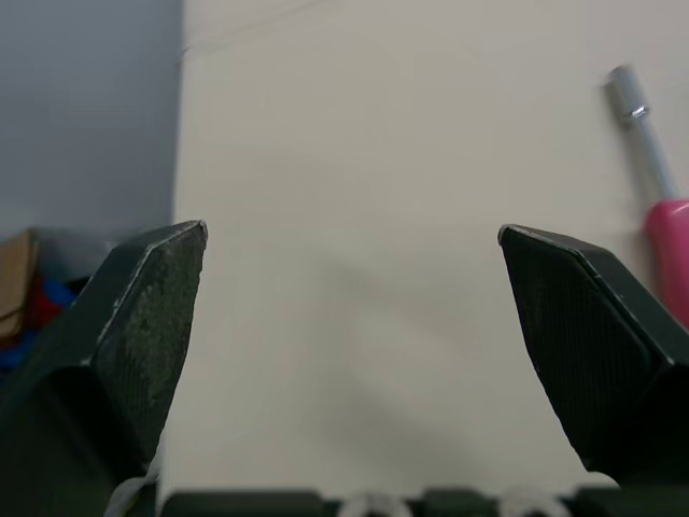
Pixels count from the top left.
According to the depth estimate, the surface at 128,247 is 7.2 cm from the camera.
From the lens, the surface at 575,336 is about 7.0 cm away.
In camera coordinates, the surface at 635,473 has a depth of 6.1 cm.
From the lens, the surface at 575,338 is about 7.0 cm away.
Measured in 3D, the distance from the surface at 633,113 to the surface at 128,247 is 22.9 cm.
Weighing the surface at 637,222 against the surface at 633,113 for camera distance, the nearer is the surface at 637,222.
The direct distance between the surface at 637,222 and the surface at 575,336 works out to 13.3 cm.
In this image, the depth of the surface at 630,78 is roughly 21.5 cm.
